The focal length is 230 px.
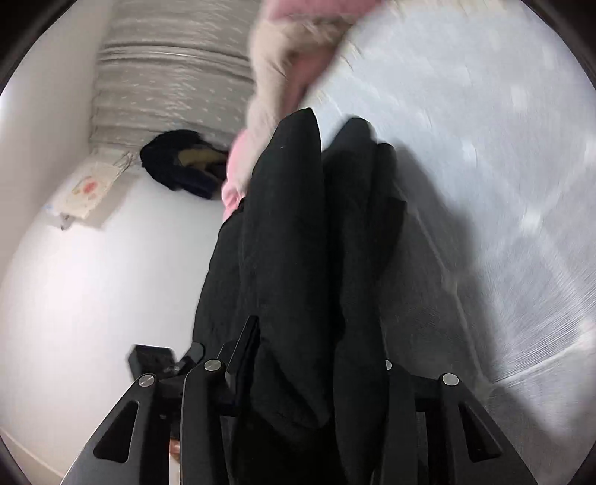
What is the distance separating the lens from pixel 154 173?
74.69 inches

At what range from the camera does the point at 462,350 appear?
9.3 cm

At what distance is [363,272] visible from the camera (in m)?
0.10

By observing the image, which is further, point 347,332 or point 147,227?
point 147,227

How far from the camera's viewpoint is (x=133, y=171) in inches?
74.72

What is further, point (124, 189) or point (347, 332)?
point (124, 189)

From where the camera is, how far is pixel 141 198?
1822mm

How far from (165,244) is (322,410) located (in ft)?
6.79

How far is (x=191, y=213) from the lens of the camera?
6.819 ft

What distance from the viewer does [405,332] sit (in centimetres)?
13.7

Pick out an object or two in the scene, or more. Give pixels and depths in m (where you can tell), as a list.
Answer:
- dark bag (179, 163): 1.873 m
- grey curtain (167, 74)

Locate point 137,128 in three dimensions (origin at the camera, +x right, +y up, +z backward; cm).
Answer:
(-180.3, 148.1, -177.1)

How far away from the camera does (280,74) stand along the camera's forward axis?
519 millimetres

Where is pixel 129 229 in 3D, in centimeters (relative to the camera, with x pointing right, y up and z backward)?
(-149.5, 28.7, -161.1)

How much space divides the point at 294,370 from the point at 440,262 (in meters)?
0.10

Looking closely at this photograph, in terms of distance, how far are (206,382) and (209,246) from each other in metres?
2.12

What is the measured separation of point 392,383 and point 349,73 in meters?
0.46

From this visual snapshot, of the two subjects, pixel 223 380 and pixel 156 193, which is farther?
pixel 156 193
